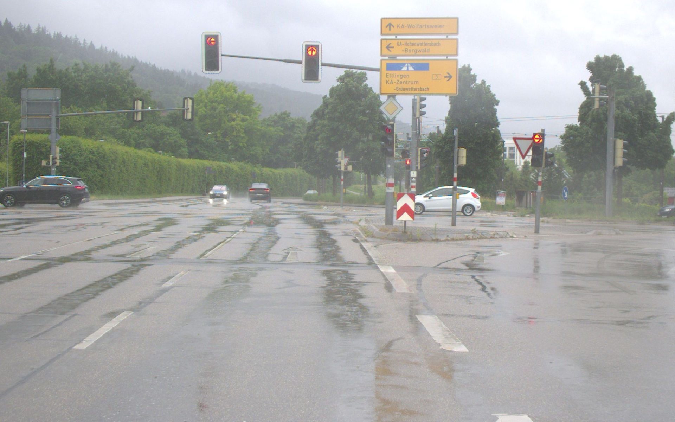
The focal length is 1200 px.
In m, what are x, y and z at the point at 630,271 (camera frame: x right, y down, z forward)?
(5.81, 1.27, 23.70)

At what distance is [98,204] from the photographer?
6178 cm

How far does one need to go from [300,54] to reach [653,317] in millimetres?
26378

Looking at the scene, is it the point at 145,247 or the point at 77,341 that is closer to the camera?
the point at 77,341

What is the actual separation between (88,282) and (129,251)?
674 centimetres

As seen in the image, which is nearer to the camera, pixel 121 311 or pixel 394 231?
pixel 121 311

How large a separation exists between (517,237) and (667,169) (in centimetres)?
3865

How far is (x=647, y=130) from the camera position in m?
70.6

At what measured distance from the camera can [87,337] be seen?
38.2 feet

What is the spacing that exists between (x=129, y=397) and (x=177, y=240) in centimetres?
2020

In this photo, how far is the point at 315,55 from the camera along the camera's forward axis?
131 ft

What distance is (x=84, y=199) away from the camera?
61.6 meters

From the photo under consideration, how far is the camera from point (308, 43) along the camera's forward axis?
4007 cm

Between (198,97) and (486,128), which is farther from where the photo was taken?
(486,128)

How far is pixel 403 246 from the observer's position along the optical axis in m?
28.3

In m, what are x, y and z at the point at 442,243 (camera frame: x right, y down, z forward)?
(2.76, 0.94, 31.10)

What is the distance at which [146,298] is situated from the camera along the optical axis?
15.3 metres

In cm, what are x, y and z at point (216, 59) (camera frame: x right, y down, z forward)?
(-396, -486, 3998)

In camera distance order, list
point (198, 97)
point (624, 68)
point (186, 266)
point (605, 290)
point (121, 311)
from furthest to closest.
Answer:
point (624, 68), point (198, 97), point (186, 266), point (605, 290), point (121, 311)

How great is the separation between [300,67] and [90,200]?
81.2ft

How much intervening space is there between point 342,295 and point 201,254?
1003 cm

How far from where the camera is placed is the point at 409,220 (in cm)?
3304

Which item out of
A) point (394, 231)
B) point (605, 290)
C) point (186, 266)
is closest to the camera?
point (605, 290)
